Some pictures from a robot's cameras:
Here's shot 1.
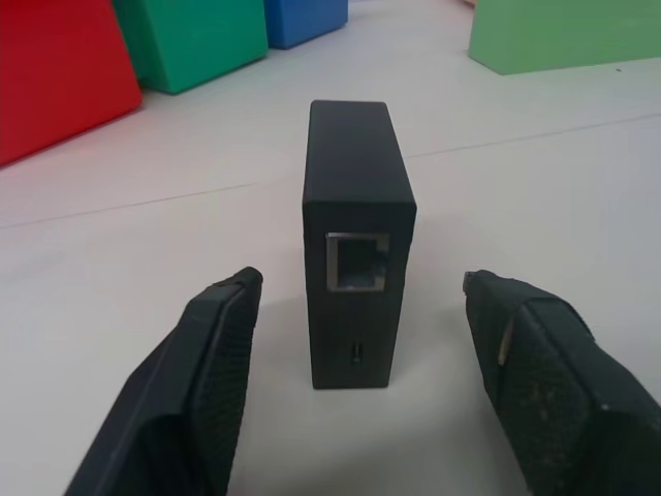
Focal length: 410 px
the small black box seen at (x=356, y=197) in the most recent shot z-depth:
76 mm
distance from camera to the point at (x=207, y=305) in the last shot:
74 mm
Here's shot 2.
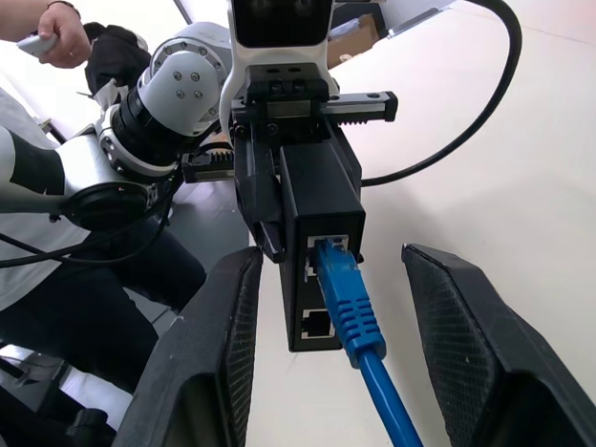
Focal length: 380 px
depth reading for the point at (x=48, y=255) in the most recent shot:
291 mm
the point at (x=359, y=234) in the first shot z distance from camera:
78 mm
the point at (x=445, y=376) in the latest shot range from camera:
76 mm
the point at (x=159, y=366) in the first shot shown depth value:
63 mm
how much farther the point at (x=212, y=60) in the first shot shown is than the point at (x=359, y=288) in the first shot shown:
229 mm
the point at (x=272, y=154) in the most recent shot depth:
145 mm
